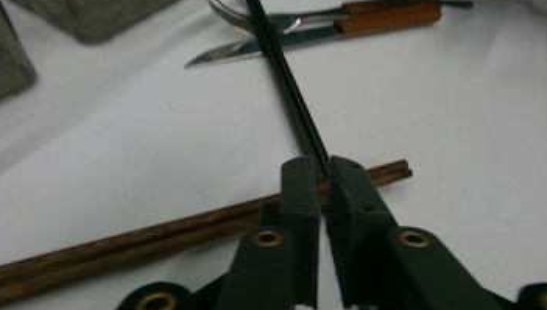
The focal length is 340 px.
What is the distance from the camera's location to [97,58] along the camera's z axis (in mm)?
186

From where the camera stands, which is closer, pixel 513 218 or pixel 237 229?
pixel 237 229

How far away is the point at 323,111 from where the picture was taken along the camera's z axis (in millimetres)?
191

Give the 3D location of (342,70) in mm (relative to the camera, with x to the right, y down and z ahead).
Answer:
(44, -54, 215)

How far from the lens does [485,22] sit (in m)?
0.293

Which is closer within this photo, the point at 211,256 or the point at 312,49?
the point at 211,256

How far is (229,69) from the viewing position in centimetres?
19.8

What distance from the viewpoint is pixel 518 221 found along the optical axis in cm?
16.7

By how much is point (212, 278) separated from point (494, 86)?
0.232 metres

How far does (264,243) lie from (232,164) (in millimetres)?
96

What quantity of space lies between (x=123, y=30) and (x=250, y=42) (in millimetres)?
73

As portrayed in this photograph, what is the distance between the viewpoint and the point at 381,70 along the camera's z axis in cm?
22.3

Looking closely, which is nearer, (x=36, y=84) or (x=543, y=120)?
(x=36, y=84)

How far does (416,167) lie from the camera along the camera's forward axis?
177 mm

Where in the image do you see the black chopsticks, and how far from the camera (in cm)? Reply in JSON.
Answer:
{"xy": [290, 94], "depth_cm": 18.7}

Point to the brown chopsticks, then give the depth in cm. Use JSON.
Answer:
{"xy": [116, 246], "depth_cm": 12.3}

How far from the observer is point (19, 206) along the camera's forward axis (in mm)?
133

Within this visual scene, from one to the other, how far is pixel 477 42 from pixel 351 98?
0.149 m

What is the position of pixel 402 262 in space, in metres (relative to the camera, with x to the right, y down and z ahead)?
(0.024, 0.020, 0.060)
